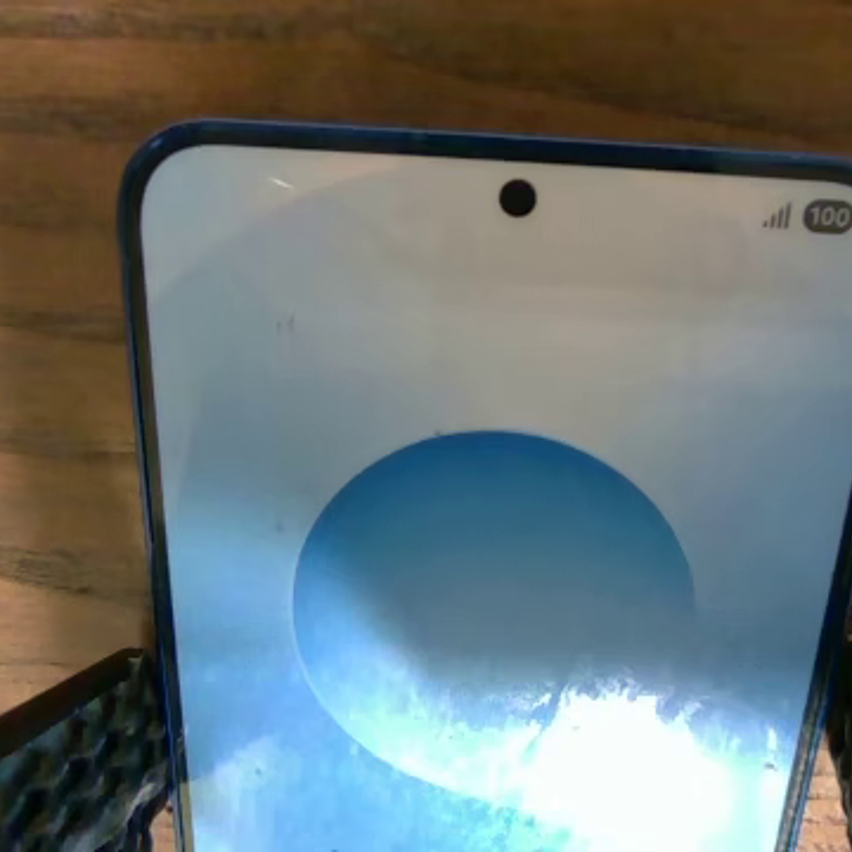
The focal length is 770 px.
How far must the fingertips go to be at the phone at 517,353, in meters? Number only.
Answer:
0.046
